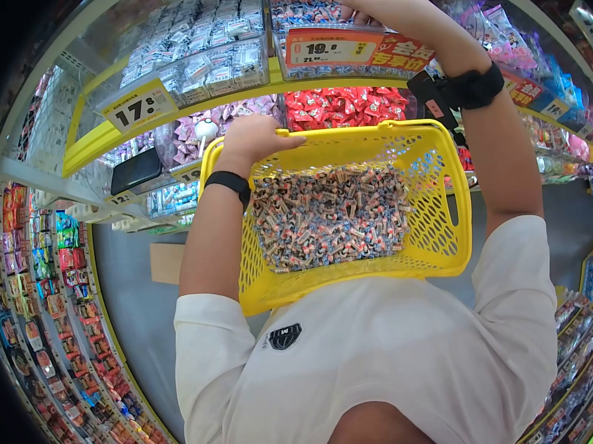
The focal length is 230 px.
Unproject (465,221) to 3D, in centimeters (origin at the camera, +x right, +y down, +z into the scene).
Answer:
(32.6, -0.4, 35.1)

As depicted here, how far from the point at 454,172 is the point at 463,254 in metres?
0.167

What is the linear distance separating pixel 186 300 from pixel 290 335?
12.0 cm

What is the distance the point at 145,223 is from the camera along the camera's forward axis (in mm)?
839

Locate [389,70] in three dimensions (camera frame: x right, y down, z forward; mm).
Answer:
(118, -208, 237)

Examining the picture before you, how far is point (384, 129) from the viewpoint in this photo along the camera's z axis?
360 millimetres

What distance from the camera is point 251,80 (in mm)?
241

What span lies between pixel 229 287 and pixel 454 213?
1.422 feet

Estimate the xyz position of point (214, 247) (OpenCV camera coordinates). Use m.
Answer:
(-0.097, 0.029, 0.256)

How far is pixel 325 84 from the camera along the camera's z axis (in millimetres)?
261

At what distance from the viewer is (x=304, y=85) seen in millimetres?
266

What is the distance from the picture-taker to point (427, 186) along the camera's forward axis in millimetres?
457

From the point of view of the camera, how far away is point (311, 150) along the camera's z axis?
1.360ft

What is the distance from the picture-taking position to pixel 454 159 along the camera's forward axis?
1.155 feet

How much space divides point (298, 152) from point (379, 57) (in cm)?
24.5

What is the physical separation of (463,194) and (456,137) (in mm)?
193

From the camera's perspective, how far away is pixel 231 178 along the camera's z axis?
306 mm

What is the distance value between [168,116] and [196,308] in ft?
0.737
